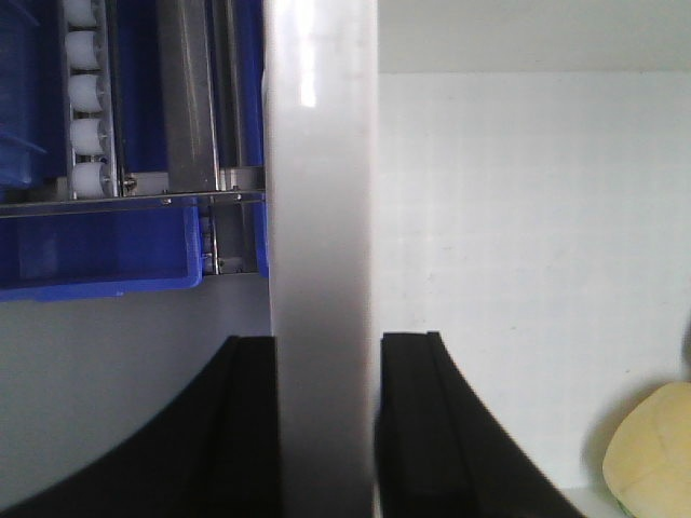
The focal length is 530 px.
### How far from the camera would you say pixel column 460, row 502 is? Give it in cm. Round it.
approximately 7 centimeters

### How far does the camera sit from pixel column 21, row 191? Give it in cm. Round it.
approximately 40 centimeters

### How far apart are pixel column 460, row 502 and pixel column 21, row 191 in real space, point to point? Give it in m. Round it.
approximately 0.42 meters

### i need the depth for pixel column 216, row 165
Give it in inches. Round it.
approximately 15 inches

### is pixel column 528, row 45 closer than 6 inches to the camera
no

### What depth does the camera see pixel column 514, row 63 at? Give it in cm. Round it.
approximately 29 centimeters

